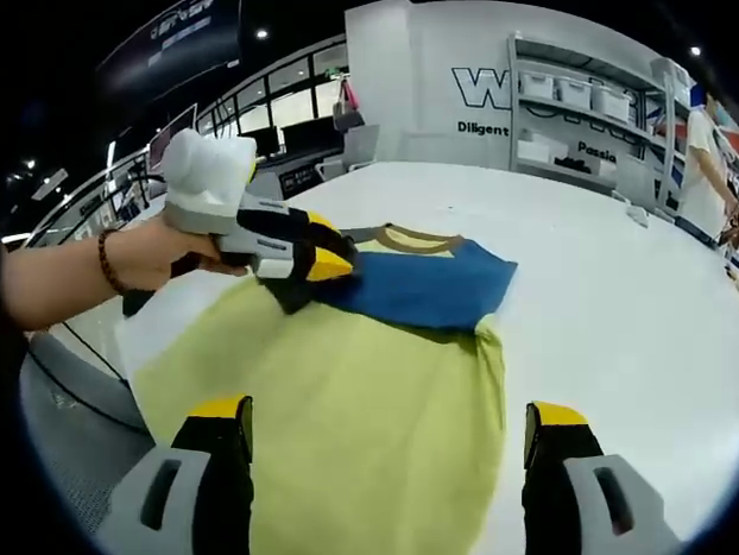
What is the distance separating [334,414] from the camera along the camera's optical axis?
16.2 cm

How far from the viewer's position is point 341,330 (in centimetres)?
23.3

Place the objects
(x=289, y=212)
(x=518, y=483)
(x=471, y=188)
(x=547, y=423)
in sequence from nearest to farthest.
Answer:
(x=547, y=423)
(x=518, y=483)
(x=289, y=212)
(x=471, y=188)

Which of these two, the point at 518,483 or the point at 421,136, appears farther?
the point at 421,136

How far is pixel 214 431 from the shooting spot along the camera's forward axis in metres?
0.066

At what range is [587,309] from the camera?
8.04 inches

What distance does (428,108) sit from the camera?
83.31 inches

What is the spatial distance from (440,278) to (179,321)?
35.4cm

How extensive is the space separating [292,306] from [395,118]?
98.60 inches

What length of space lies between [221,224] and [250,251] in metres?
0.034

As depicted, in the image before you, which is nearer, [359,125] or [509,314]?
[509,314]

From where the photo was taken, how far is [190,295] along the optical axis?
330mm

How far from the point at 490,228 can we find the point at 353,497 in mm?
417

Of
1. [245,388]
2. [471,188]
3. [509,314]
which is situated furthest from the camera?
[471,188]

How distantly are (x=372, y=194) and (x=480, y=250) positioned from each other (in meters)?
0.375

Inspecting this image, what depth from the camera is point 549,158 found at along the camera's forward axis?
1477 mm

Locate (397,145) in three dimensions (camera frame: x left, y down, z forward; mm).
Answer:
(-267, -1350, 2303)

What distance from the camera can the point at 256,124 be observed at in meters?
3.618

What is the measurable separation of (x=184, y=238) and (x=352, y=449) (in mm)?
196

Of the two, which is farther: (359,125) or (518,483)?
(359,125)

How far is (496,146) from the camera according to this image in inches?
80.44

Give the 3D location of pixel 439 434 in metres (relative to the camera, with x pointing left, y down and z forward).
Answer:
(-0.045, 0.104, 0.138)

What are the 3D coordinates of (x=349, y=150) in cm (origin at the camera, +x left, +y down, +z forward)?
(19.8, -120.6, 216.4)
